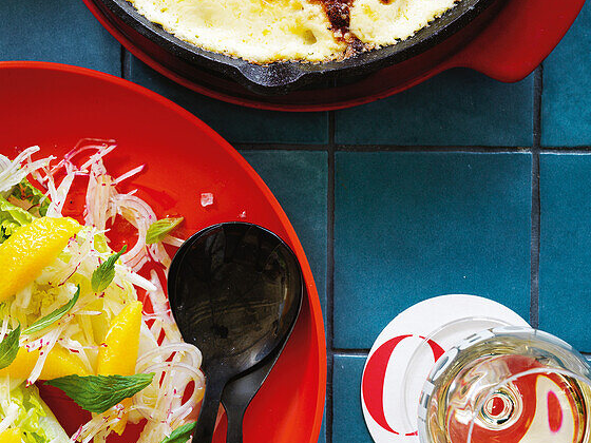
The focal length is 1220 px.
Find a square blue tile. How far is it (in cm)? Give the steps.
Pixel: (443, 115)
Edge pixels: (335, 124), (532, 106)
Apparent size = √((532 − 335)² + (124 − 106)²) = 198 px
Real size ≈ 10.4 cm
Depth = focal length × real size / apparent size = 1220 × 10.4 / 198 = 64.1 cm
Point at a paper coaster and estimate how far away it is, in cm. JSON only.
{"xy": [415, 365], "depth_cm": 62.6}
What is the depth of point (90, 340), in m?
0.60
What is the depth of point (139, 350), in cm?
59.9
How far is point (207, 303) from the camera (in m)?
0.60
